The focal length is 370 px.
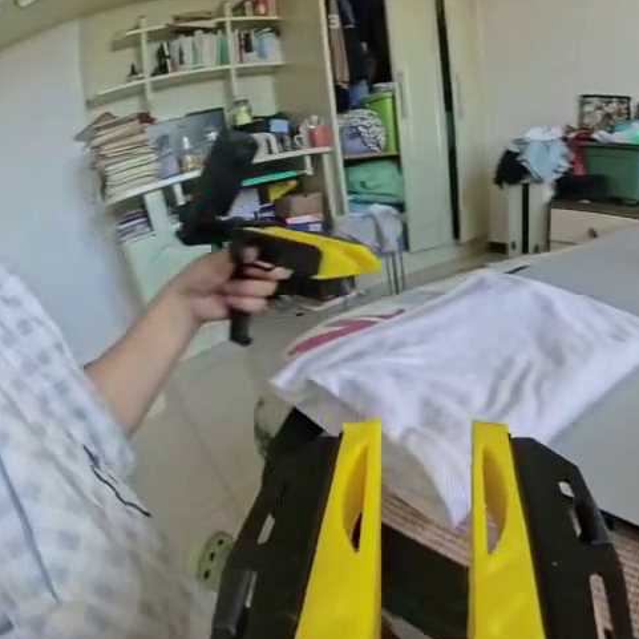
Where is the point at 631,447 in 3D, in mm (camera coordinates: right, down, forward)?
(203, 73, 175)

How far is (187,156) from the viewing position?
1.85 meters

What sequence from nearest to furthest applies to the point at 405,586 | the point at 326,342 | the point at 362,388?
the point at 405,586 < the point at 362,388 < the point at 326,342

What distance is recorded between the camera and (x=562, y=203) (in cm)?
172.2

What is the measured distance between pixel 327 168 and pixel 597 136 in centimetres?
150.8

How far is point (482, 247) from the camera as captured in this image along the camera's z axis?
9.338 ft

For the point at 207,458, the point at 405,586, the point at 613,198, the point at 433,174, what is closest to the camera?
the point at 405,586

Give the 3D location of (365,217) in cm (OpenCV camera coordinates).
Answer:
(19.0, -46.0, 167.8)

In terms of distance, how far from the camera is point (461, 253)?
2739 mm

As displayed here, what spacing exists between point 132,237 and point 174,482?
1.27 metres

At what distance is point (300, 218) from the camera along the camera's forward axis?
2.19 meters

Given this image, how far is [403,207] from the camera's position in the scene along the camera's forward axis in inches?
96.02

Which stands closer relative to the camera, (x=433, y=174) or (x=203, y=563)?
(x=203, y=563)

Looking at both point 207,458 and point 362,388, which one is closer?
point 362,388

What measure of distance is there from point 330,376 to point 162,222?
71.69 inches

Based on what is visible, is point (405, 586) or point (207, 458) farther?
point (207, 458)

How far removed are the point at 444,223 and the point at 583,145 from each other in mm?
1108

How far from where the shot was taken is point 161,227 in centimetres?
184.7

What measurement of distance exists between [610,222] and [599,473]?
1899 millimetres

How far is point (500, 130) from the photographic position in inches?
94.36

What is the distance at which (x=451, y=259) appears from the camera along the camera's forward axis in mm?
2732

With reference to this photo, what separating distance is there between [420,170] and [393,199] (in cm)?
27.9

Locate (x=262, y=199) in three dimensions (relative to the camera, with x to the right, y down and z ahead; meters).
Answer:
(-0.371, -0.746, 2.367)
